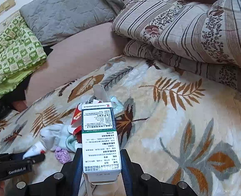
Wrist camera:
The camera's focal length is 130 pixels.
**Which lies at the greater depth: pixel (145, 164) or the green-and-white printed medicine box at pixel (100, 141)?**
pixel (145, 164)

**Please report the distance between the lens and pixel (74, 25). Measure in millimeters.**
595 millimeters

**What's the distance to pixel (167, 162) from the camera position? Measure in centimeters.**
15.5 centimeters

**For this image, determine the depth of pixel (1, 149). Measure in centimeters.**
26.5 centimeters

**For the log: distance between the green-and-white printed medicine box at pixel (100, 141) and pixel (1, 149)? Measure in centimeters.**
43.8 centimeters

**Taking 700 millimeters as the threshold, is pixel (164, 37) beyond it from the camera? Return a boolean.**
false

